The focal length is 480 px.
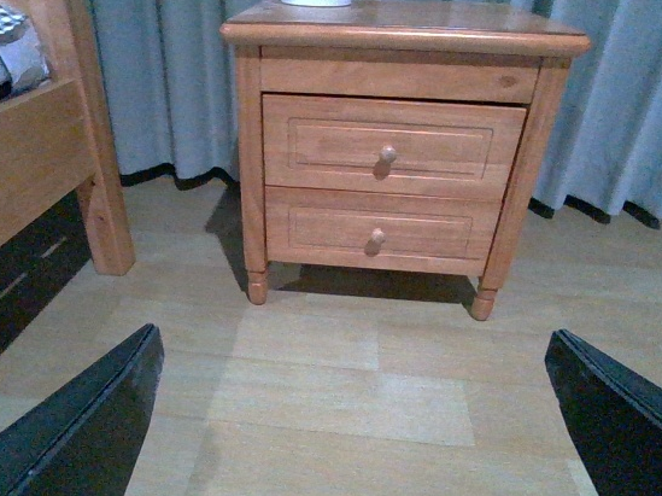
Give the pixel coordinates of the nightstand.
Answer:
(406, 33)

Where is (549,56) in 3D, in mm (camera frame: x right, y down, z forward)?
(272, -240, 608)

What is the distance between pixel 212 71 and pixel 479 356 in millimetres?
793

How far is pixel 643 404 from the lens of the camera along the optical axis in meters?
0.08

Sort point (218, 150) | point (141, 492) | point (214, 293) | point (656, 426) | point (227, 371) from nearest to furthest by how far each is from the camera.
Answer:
point (656, 426)
point (141, 492)
point (227, 371)
point (214, 293)
point (218, 150)

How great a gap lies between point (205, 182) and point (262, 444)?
850mm

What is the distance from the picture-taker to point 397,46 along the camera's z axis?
61.2 cm

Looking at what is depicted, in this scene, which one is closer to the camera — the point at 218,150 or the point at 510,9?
the point at 510,9

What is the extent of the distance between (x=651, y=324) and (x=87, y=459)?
1.01 m

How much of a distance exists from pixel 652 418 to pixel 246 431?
0.64 metres

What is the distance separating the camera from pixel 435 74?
0.64 metres

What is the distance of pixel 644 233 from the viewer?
3.825 feet

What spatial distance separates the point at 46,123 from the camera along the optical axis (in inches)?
25.64

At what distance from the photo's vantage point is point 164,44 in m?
0.99

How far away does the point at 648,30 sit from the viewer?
38.11 inches

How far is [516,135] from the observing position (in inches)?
27.04

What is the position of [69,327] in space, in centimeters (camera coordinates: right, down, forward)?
(-44.9, 13.7, 80.2)

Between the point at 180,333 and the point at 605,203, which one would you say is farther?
the point at 605,203
